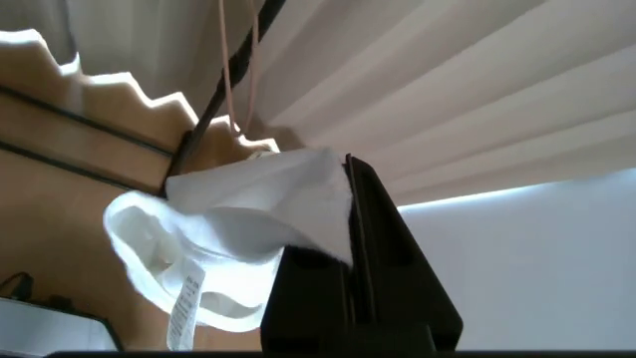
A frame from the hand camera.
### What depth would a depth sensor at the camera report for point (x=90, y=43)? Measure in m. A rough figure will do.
0.94m

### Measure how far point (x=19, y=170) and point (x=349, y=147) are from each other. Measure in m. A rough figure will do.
1.06m

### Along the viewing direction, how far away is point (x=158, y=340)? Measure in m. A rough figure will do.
1.06m

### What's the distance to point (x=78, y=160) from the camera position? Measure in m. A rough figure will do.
1.06m

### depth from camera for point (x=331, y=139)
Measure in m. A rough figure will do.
1.19m

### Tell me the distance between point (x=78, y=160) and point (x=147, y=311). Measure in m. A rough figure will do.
0.55m

